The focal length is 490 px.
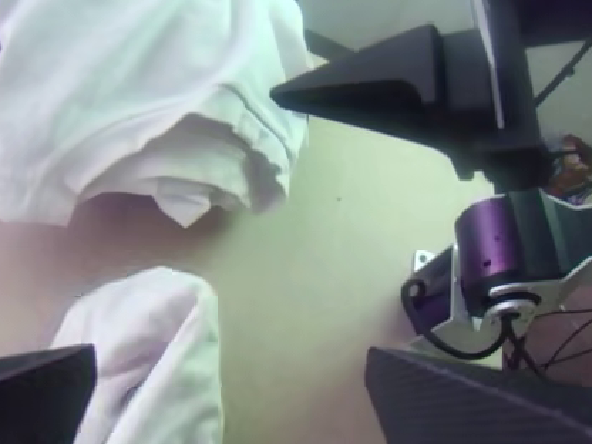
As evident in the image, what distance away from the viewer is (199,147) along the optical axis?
0.282 meters

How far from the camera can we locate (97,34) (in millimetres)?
255

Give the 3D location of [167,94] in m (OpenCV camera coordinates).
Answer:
(-0.075, -0.076, 0.277)

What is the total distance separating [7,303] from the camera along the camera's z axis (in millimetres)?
262

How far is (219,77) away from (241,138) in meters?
0.040

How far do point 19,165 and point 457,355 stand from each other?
1.059 feet

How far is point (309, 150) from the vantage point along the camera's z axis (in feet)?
1.413

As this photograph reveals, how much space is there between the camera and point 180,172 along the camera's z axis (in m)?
0.275

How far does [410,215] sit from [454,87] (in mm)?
303

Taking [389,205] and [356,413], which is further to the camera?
[389,205]

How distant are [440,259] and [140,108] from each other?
241 mm

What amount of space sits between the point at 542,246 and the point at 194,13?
0.853 feet

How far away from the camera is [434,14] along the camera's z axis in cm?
160.7

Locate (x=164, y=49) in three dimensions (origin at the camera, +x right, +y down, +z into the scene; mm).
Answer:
(-78, -107, 280)

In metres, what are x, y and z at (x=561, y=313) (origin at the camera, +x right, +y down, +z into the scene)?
(0.465, 0.153, 0.753)

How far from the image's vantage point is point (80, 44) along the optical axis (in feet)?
0.823

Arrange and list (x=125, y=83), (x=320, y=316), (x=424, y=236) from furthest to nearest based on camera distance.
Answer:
(x=424, y=236) > (x=320, y=316) > (x=125, y=83)

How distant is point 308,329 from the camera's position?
0.338 meters

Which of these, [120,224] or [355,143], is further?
[355,143]

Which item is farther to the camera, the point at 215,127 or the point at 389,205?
the point at 389,205

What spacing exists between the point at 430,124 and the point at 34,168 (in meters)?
0.209

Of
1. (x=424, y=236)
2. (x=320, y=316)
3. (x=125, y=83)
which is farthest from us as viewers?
(x=424, y=236)

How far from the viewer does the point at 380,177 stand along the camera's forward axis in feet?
1.471
